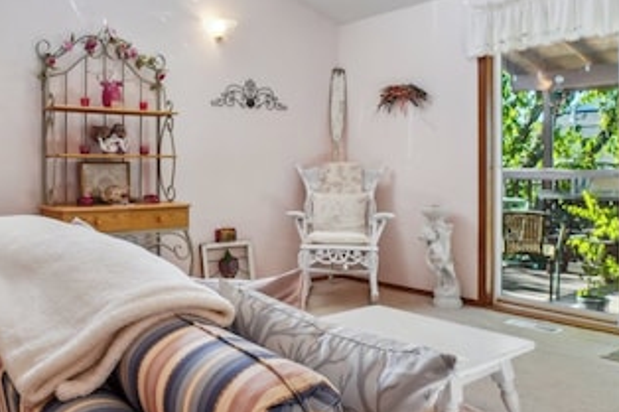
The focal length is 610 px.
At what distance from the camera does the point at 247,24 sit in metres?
4.72

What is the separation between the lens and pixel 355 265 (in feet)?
15.3

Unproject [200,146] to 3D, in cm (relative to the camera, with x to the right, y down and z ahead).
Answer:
(-83, -45, 450)

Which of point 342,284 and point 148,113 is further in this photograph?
point 342,284

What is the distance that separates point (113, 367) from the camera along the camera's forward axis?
887 millimetres

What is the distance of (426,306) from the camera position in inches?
176

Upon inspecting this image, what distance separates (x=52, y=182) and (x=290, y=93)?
209 centimetres

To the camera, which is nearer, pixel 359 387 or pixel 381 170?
pixel 359 387

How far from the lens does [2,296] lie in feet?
3.85

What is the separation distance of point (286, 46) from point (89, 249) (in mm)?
4108

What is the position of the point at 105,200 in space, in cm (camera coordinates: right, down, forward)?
(-135, -4, 387)

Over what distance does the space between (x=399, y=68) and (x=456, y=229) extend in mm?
1340

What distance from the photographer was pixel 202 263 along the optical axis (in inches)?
179

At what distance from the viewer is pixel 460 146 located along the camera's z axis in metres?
4.57

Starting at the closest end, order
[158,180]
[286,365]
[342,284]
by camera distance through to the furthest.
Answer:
[286,365] → [158,180] → [342,284]

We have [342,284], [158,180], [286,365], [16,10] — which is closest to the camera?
[286,365]

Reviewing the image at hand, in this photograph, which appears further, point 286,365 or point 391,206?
point 391,206

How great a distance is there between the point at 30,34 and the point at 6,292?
3.00 m

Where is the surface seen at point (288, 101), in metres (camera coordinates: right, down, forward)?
(-0.19, -0.87, 5.02)

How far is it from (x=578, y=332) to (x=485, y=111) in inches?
60.9

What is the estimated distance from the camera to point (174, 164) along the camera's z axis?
4342 millimetres

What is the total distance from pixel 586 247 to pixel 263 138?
2372mm

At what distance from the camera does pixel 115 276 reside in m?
1.00
